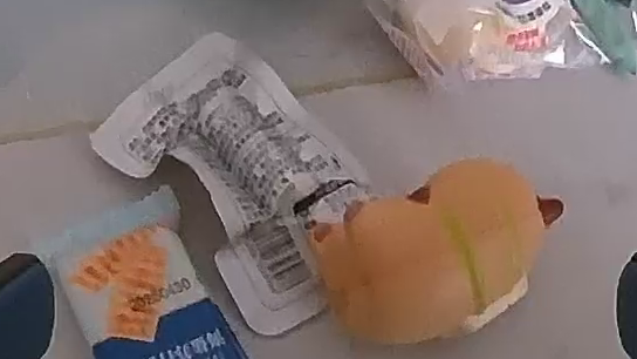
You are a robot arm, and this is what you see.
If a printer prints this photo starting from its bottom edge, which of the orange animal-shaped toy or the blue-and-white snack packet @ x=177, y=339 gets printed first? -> The blue-and-white snack packet.
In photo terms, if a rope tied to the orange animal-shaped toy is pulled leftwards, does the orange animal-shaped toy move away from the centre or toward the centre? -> Toward the centre.
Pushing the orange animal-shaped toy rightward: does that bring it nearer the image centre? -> No.
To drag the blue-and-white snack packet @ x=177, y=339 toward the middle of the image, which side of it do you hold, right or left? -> Right.
